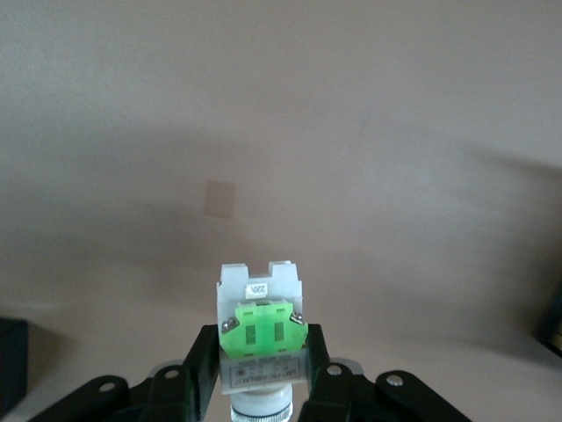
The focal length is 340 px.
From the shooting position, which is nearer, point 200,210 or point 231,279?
point 231,279

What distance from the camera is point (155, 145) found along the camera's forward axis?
0.869 feet

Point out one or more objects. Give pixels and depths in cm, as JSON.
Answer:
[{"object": "red button", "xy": [261, 330], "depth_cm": 14.1}]

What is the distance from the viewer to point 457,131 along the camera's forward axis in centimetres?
27.3

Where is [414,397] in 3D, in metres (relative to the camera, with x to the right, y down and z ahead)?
(0.038, 0.054, 0.099)

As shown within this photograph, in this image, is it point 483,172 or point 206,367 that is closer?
point 206,367

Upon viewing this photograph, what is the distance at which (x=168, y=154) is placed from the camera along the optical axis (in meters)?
0.266

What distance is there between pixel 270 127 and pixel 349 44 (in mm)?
86

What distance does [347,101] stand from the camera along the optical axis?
0.265 meters

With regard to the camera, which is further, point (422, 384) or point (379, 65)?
point (379, 65)

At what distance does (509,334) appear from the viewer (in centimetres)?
30.8

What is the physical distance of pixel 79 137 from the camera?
261 mm

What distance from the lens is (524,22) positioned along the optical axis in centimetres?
26.0

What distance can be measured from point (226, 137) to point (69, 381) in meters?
0.254

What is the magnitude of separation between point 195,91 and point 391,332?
26.1cm

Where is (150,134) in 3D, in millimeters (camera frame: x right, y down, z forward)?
(-103, -63, 263)

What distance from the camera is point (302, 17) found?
25.3 centimetres

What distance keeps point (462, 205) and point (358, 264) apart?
10.0 centimetres
